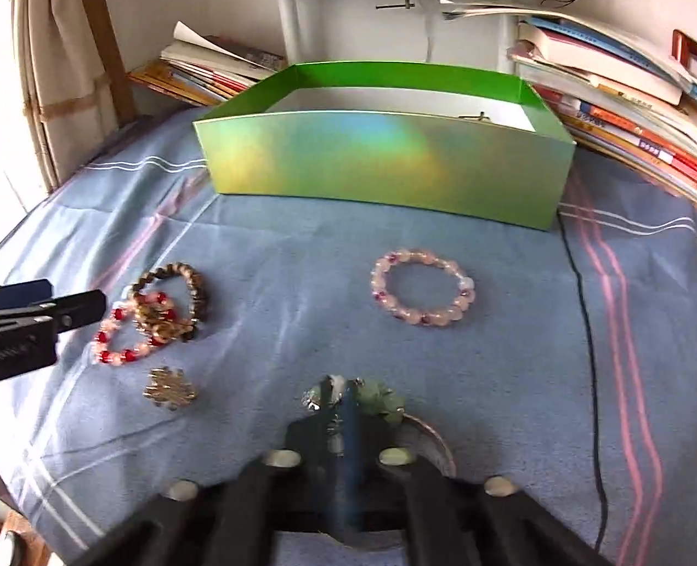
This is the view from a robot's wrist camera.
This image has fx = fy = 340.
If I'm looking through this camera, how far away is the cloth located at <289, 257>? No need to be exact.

21 cm

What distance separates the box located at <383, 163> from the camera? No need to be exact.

22 cm

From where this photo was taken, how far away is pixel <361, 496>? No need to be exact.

7 cm

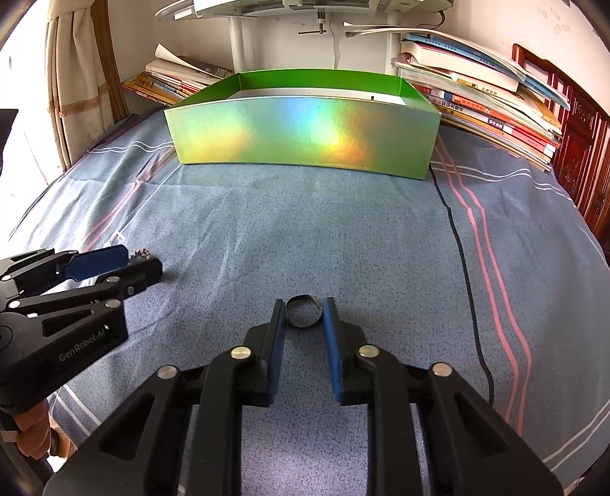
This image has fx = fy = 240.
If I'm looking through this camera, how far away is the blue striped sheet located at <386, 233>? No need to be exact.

17 cm

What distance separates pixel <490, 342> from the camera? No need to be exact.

11 cm

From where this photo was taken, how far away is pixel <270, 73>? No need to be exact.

32 cm

